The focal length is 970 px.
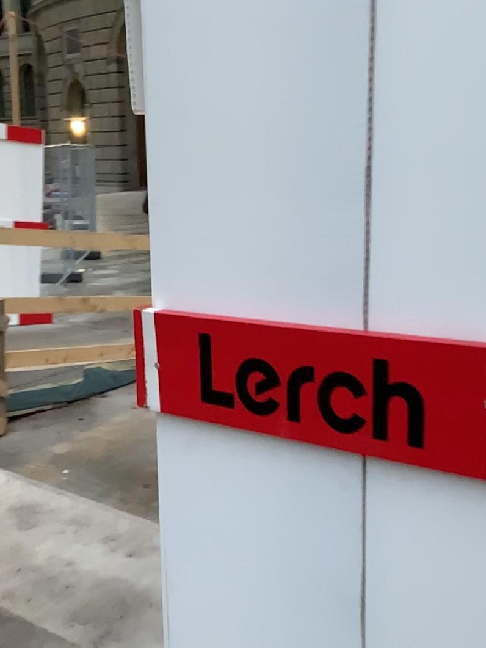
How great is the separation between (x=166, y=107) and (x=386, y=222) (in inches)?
15.2

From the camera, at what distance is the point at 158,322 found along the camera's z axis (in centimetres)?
138

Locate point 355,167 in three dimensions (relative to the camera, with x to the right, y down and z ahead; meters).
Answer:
(0.12, -0.18, 1.11)

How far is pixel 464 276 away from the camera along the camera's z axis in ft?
3.43

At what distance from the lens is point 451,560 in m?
1.12

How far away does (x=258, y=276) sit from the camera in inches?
48.6

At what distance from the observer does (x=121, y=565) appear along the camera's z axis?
305 centimetres

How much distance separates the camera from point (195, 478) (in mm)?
1368

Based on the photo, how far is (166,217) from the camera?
134 cm

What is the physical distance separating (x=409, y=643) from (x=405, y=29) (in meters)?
0.71

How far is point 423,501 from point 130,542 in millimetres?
2242

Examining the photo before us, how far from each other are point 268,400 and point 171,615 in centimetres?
44

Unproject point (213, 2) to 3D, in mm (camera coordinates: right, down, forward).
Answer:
(-37, -393, 1207)

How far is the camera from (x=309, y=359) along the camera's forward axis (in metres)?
1.17

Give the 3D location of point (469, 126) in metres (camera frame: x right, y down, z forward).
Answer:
(0.23, -0.20, 1.01)

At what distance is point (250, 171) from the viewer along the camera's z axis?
122 centimetres
